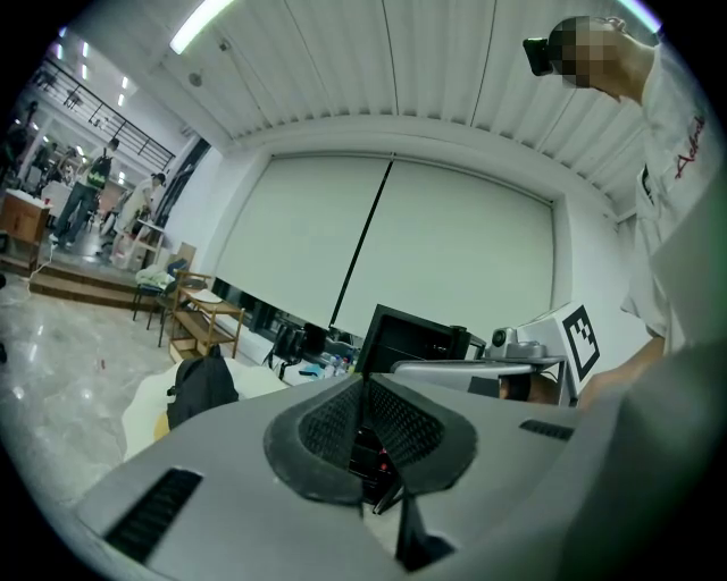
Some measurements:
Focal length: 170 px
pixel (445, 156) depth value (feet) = 4.4
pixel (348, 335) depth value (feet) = 4.7
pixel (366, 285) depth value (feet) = 4.5
